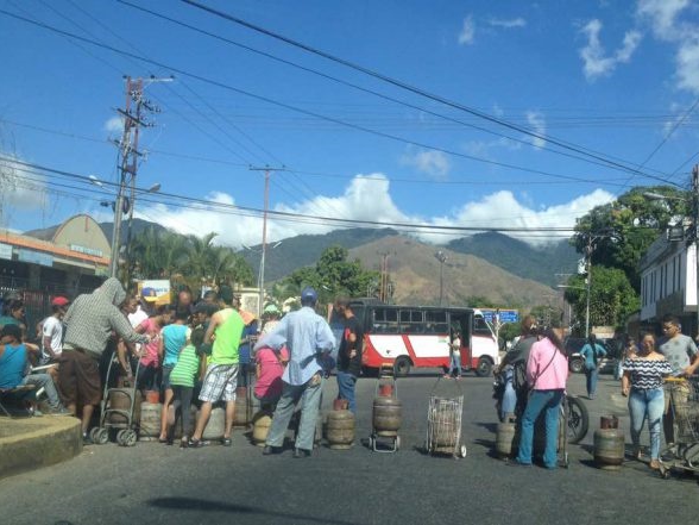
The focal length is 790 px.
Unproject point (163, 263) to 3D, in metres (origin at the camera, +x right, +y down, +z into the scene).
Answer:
(-10.73, 0.07, 45.88)

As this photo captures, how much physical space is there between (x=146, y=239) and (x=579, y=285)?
39808 millimetres

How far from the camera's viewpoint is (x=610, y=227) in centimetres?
6218

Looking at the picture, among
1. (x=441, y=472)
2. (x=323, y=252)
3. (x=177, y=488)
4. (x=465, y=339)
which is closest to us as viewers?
(x=177, y=488)

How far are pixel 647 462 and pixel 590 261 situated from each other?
53.6 meters

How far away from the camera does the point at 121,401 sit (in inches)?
383

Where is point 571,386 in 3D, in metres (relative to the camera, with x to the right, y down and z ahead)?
(7.44, 4.15, 26.27)

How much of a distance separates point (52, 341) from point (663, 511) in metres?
8.85

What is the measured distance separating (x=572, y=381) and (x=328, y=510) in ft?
82.3

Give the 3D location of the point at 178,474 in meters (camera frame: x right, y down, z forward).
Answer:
(-1.69, 2.09, 7.86)

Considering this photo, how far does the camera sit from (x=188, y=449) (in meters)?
9.37

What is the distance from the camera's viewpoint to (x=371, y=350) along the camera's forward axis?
27864 millimetres

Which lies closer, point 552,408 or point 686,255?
point 552,408

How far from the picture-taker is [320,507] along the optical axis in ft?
21.6

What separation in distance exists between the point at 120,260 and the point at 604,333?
37294mm

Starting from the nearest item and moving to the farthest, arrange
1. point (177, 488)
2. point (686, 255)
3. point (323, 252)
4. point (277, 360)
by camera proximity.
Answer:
point (177, 488) < point (277, 360) < point (686, 255) < point (323, 252)

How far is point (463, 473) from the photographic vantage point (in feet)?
27.8

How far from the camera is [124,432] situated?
30.8 ft

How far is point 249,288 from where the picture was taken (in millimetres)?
67728

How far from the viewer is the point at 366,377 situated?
28150mm

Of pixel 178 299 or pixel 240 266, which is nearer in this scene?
pixel 178 299

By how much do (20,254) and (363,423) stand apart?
22.2m

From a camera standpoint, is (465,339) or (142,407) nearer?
(142,407)
